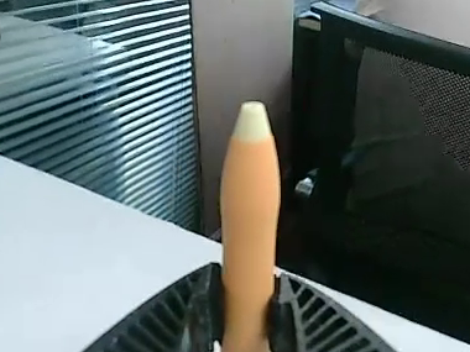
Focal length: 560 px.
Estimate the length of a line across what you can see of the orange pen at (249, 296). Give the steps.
Real size ≈ 1.2 cm
Endpoints: (223, 296), (272, 296)
Apparent size = 272 - 223 = 49 px
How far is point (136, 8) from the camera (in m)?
1.123
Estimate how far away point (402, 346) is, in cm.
49.7
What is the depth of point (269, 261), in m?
0.133
